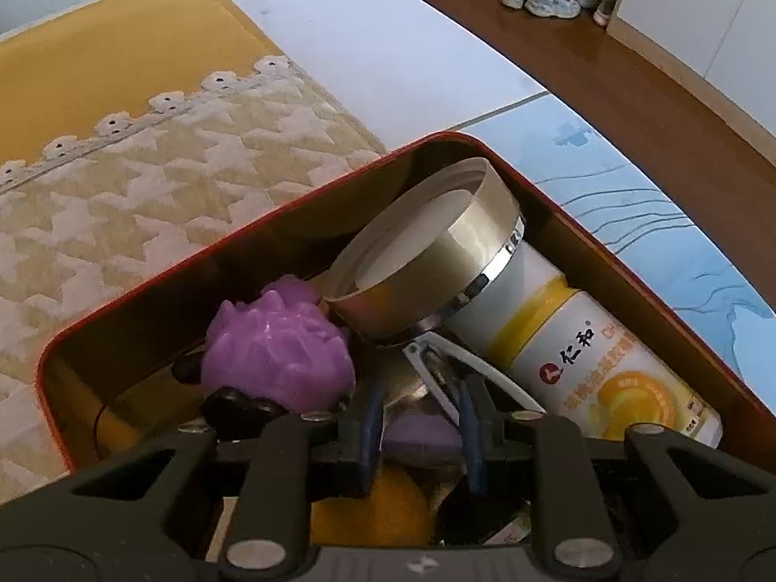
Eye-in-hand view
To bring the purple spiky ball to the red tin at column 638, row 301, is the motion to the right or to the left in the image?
right
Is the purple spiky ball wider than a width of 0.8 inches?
Yes
